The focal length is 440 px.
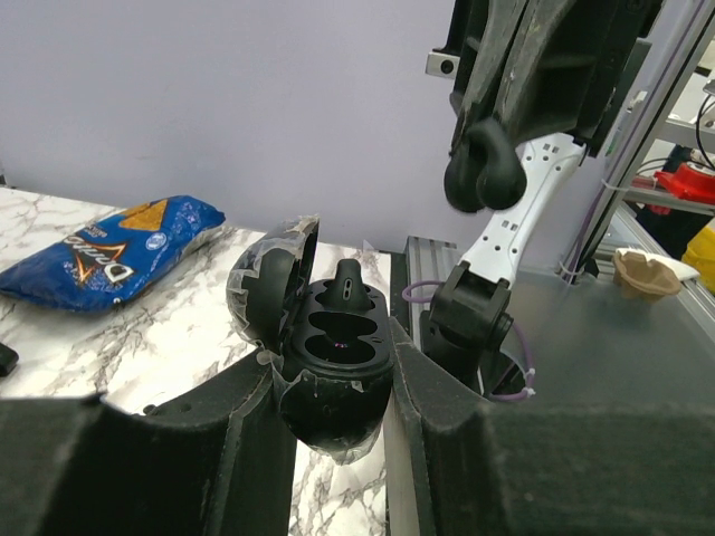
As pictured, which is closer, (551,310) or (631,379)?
(631,379)

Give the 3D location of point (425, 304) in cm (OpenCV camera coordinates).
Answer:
(9.9, 4.8, 67.3)

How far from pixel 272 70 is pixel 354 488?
0.576 m

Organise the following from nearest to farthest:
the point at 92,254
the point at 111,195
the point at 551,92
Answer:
the point at 551,92 < the point at 92,254 < the point at 111,195

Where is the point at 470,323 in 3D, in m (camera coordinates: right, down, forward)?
(0.119, 0.054, 0.472)

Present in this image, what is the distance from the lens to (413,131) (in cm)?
68.9

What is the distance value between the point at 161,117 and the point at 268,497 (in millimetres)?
755

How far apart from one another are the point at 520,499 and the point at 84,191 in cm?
93.8

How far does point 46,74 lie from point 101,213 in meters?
0.225

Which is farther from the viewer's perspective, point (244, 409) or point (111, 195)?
point (111, 195)

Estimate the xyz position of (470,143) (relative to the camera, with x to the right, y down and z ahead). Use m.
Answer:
(0.029, -0.035, 0.116)

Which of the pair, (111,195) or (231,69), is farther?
(111,195)

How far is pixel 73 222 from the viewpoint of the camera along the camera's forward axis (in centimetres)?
69.4

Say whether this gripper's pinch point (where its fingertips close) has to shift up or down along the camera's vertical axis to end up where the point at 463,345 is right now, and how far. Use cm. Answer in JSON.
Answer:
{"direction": "down", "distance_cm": 6.6}

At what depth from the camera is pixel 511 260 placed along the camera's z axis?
0.470m

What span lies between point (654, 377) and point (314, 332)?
690 millimetres

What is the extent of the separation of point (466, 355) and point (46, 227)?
25.78 inches

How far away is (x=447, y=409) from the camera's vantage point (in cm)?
7.5

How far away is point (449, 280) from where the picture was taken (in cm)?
48.7

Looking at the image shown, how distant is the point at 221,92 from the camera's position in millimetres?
674

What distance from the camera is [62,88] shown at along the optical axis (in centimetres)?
68.9

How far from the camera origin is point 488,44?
125mm

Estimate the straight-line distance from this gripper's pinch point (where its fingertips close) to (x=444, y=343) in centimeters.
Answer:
39.9

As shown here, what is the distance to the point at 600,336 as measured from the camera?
675mm

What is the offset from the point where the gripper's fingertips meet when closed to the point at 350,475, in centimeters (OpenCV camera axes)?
(-0.4, 18.3, 28.6)

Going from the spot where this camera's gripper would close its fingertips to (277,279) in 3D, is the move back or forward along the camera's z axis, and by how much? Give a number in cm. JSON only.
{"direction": "back", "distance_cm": 7.1}

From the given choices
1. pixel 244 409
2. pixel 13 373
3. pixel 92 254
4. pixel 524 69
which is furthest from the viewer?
pixel 92 254
